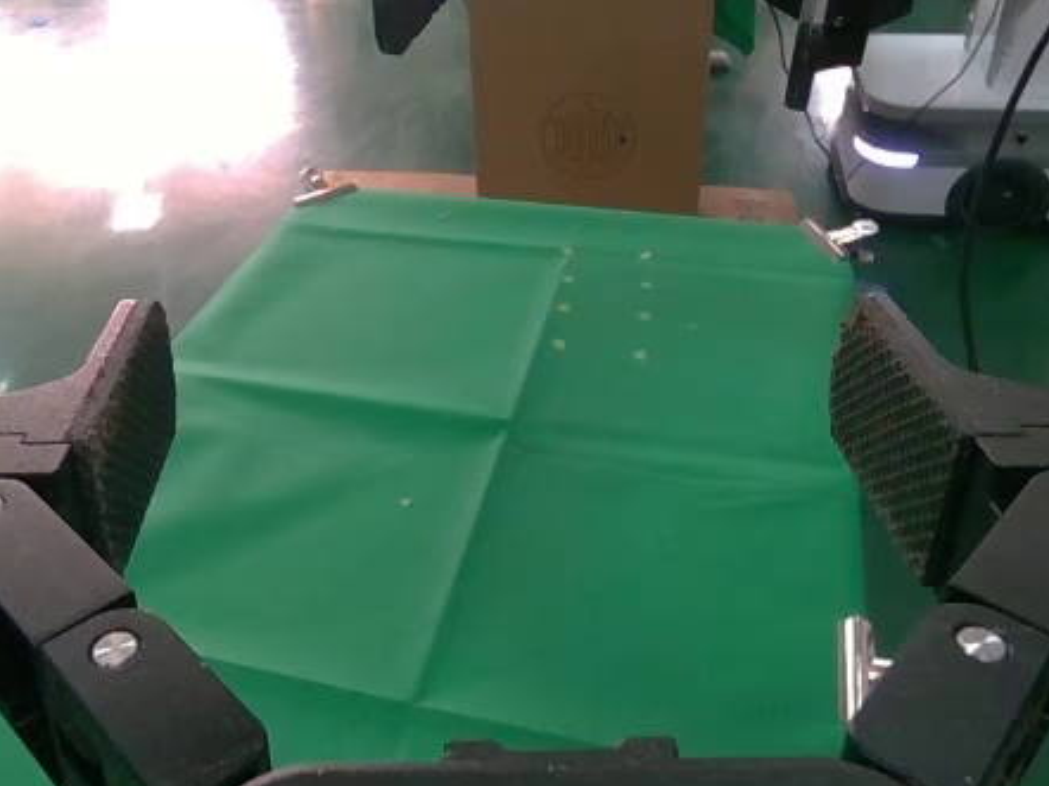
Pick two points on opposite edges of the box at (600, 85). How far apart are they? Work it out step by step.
Physical span ≈ 35.4 cm
Opposite edges: (474, 76), (706, 93)
Apparent span = √((706 - 474)² + (93 - 76)²) = 233 px
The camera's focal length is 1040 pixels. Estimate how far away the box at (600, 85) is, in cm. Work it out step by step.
Depth = focal length · physical span / apparent span = 1040 · 35.4 / 233 = 158.0 cm
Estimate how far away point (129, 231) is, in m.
2.18
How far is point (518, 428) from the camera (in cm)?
80.9
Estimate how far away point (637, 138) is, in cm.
162.5
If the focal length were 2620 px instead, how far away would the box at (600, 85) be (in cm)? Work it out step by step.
Depth = focal length · physical span / apparent span = 2620 · 35.4 / 233 = 398.1 cm
